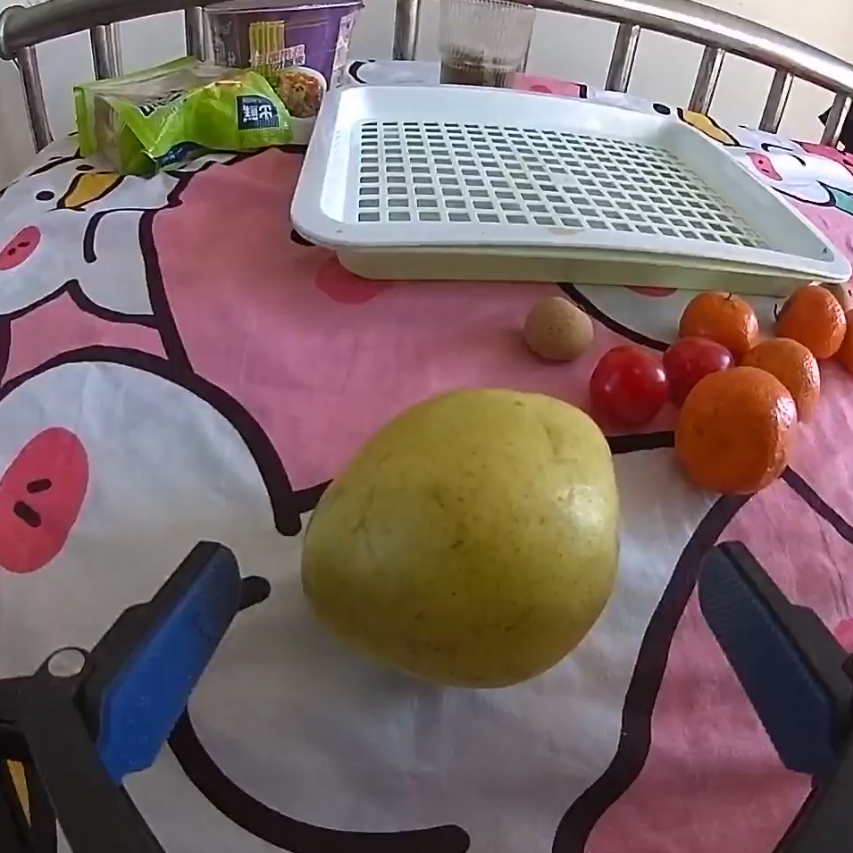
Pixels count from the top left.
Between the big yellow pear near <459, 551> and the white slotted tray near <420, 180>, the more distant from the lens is the white slotted tray.
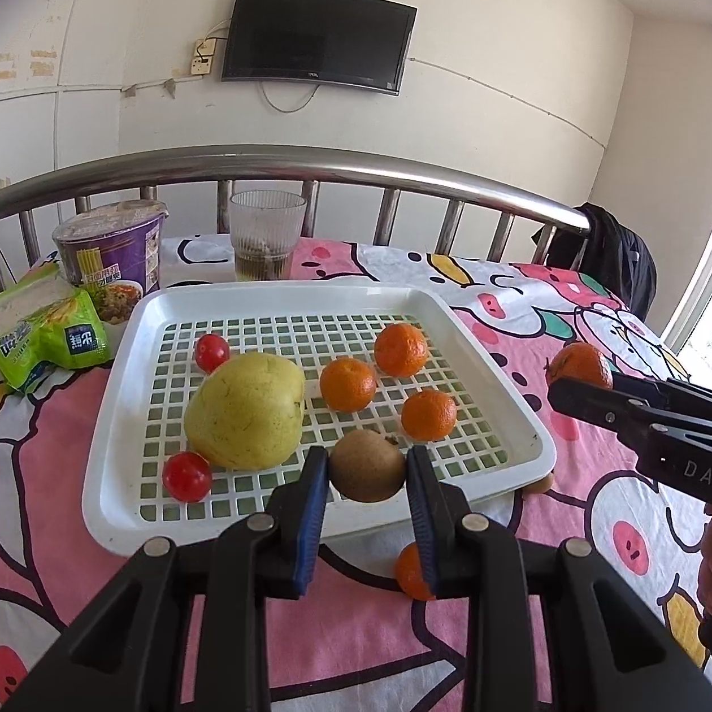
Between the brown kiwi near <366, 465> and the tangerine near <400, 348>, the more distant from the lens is the tangerine.
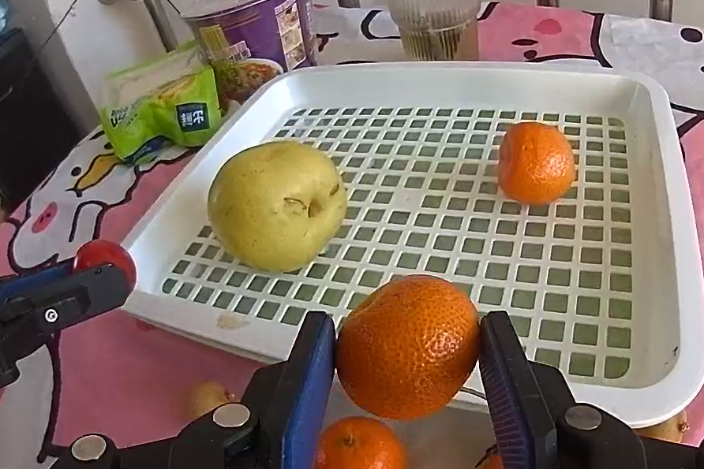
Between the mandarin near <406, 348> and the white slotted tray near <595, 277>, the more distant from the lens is the white slotted tray.
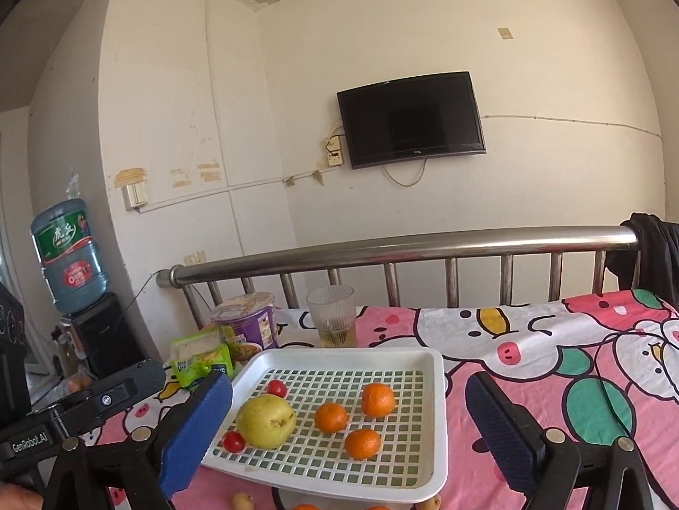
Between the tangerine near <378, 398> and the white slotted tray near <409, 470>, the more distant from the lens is the tangerine.
